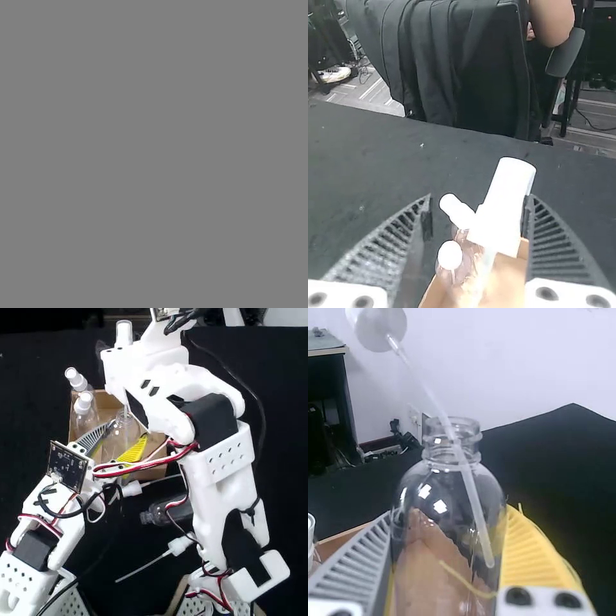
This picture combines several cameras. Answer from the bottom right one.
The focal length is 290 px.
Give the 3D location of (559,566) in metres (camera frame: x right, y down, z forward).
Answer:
(0.030, 0.032, 0.091)

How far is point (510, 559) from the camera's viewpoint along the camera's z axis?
0.098 metres

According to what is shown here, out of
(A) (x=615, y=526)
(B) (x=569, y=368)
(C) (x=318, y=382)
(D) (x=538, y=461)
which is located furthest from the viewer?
(C) (x=318, y=382)

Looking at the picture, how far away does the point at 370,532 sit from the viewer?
10.4cm

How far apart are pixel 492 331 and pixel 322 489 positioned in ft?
2.500

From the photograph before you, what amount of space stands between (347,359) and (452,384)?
0.725 meters

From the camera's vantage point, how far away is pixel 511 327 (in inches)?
35.15

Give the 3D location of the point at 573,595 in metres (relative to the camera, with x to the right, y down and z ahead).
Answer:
(0.029, 0.035, 0.078)

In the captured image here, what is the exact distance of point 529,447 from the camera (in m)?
0.596

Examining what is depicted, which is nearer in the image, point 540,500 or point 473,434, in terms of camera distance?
point 473,434

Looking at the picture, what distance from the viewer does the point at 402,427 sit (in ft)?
6.187

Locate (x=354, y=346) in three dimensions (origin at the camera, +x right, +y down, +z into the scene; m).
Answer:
(-0.590, -0.632, 1.562)

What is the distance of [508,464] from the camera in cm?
54.1

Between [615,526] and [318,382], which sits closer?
[615,526]

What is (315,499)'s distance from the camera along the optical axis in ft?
1.437

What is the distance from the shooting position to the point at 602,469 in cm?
53.0

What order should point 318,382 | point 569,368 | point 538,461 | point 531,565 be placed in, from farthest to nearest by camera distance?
point 318,382 > point 569,368 > point 538,461 > point 531,565

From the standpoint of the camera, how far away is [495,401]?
1045mm

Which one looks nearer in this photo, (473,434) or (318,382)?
(473,434)

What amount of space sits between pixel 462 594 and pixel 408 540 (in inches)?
1.04

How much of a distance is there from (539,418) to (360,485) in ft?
1.501

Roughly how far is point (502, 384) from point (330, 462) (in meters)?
1.268

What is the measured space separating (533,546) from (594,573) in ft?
0.946
